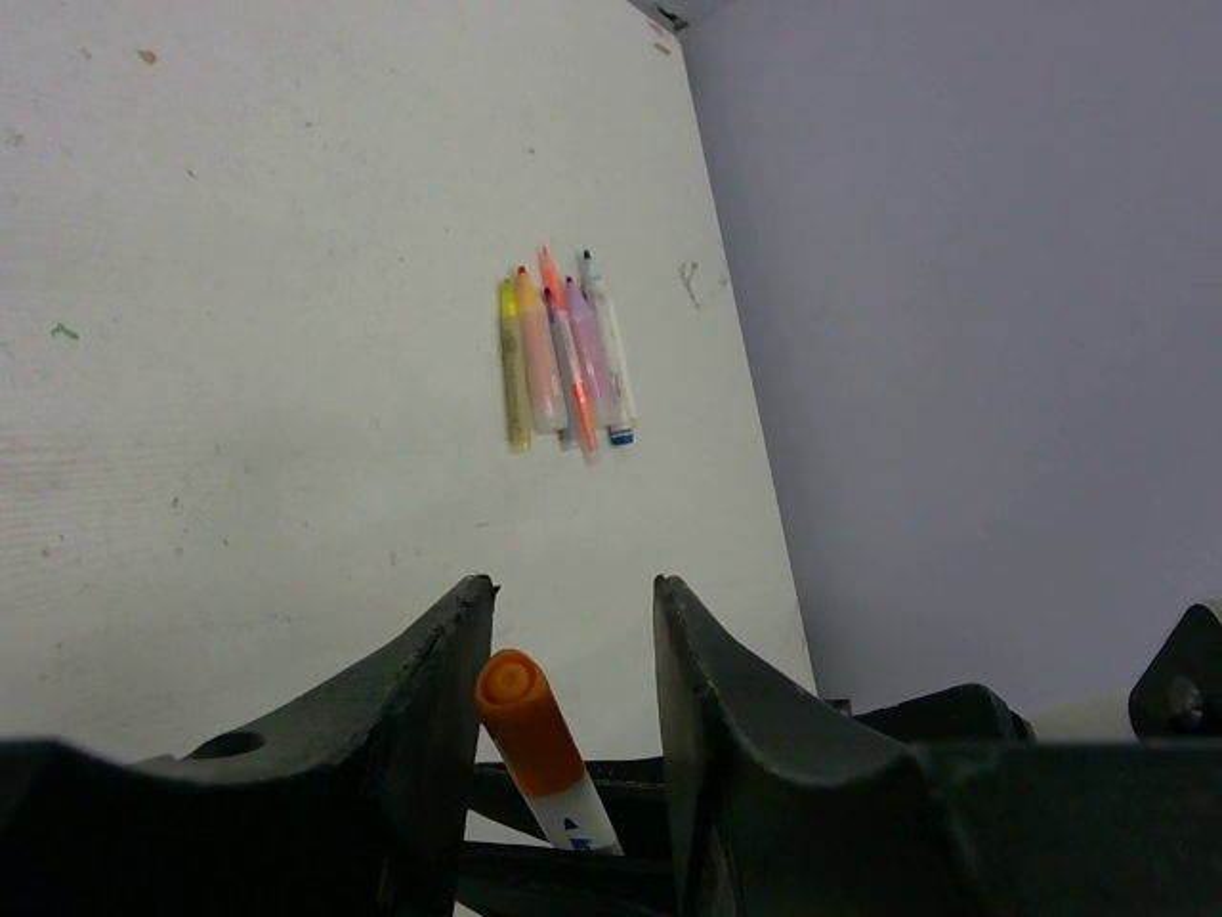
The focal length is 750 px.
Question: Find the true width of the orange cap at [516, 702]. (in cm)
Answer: 1.2 cm

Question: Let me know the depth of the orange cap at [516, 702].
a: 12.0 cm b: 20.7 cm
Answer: a: 12.0 cm

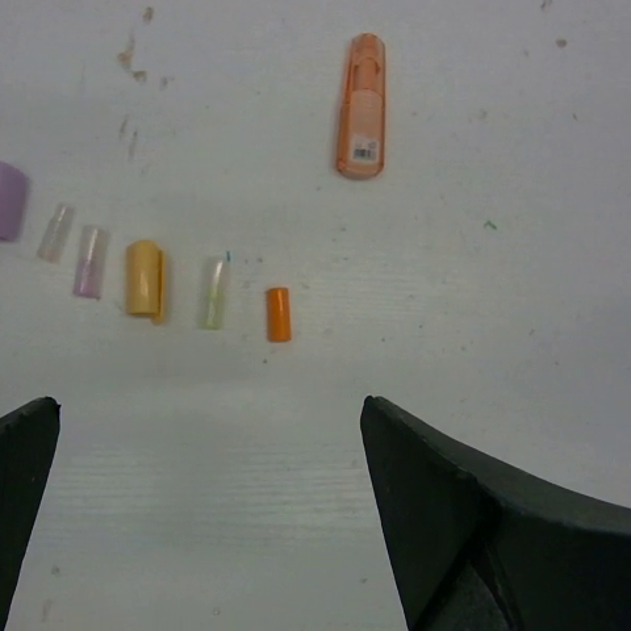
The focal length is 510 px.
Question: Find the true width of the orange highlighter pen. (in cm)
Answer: 2.4 cm

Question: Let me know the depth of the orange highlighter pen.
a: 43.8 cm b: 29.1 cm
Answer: b: 29.1 cm

